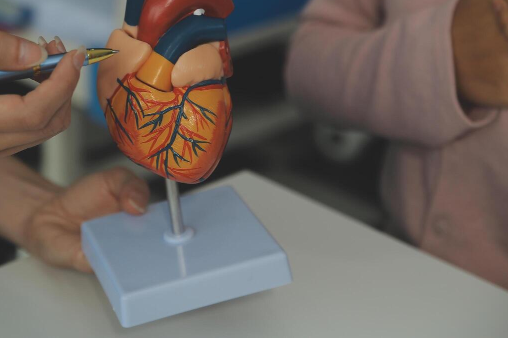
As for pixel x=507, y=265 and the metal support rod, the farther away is pixel x=507, y=265.
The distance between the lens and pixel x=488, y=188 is 70.5 cm.
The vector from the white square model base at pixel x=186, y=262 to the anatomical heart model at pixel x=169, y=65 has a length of 10.0 cm.
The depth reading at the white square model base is 58.4 cm.
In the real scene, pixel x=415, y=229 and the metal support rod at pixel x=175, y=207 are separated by 22.2 cm, point to point.
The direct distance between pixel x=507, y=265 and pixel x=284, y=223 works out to 14.5 cm.
